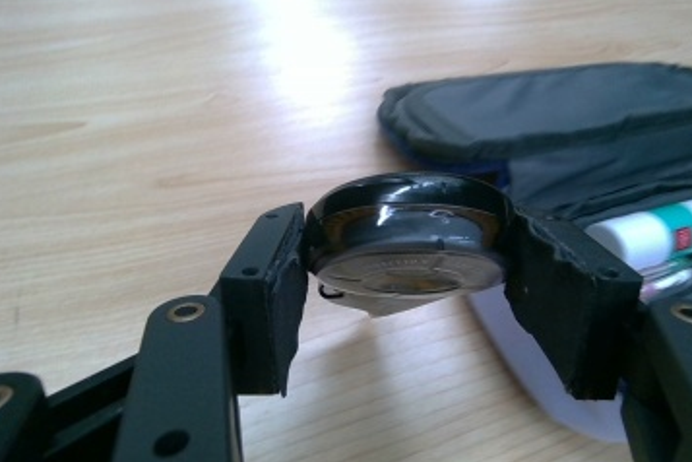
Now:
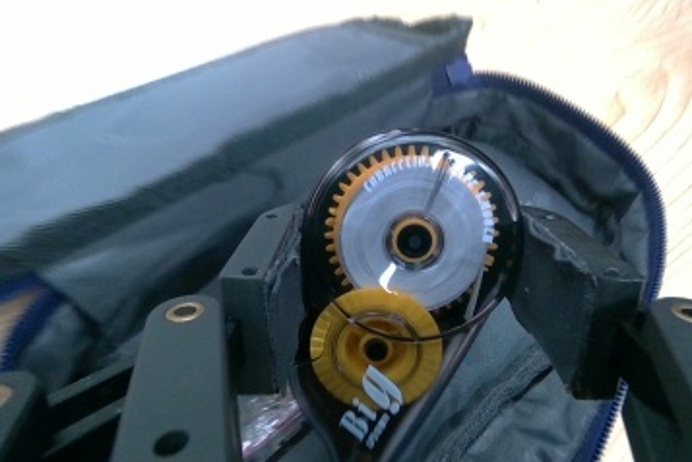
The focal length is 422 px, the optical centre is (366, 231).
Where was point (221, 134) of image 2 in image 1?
[616, 113]
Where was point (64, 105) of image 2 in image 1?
[441, 75]
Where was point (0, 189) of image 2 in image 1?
[456, 112]
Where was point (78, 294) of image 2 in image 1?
[515, 182]
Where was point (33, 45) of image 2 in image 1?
[417, 32]
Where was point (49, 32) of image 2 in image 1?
[425, 25]
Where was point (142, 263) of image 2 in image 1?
[546, 177]
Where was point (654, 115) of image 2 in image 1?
out of view
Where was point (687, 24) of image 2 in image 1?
out of view
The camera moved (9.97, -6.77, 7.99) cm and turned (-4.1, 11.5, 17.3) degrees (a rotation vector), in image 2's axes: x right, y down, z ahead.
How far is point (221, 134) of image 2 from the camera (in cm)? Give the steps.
Match in image 1: (616, 113)
Lens distortion: small
Corrected for the turn = (616, 113) rotated by (4.1, -11.5, -17.3) degrees = (472, 38)
Shift in x = 472 - 221 = 251 px
Pixels from centre = 472 - 366 = 106 px
Depth = (focal length * move right - pixels from centre * move ahead) / shift = (422 * 9.97 - 106 * 7.99) / 251 = (4207.34 - 846.94) / 251 = 3360.4 / 251 = 13.4 cm
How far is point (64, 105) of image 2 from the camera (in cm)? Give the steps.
Match in image 1: (441, 75)
Lens distortion: small
Corrected for the turn = (441, 75) rotated by (4.1, -11.5, -17.3) degrees = (302, 38)
Shift in x = 302 - 64 = 238 px
Pixels from centre = 302 - 366 = -64 px
Depth = (focal length * move right - pixels from centre * move ahead) / shift = (422 * 9.97 - (-64) * 7.99) / 238 = (4207.34 - (-511.36)) / 238 = 4718.7 / 238 = 19.8 cm
